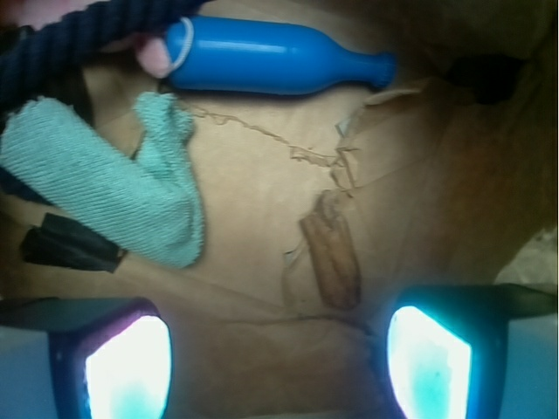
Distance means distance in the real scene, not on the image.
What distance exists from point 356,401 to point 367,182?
0.131 meters

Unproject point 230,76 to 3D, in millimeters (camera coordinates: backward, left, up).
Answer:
(-134, 17, 65)

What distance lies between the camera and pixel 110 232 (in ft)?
0.435

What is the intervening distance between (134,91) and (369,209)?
0.486 ft

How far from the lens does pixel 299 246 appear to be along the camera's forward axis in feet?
0.552

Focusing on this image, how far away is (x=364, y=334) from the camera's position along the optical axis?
16.4cm

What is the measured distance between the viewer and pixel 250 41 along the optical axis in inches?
5.05

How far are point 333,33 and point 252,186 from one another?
0.098 m

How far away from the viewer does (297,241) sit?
169 mm

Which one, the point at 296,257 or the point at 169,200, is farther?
the point at 296,257

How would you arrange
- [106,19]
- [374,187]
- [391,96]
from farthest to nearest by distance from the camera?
[374,187] → [391,96] → [106,19]

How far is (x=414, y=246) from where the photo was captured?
16.5cm

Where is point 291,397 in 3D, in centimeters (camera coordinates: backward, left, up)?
(-16.5, -1.5, -10.9)

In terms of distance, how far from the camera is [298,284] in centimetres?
17.1

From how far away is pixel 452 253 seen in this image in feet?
0.496

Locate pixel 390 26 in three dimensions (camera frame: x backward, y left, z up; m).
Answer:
(-0.154, -0.071, 0.105)

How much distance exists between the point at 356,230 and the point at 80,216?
0.144m

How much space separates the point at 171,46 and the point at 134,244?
0.092 metres

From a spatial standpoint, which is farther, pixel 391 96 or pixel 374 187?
pixel 374 187

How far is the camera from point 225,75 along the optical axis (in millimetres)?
133

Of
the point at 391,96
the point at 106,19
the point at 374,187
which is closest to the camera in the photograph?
the point at 106,19

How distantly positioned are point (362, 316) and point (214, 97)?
153 mm
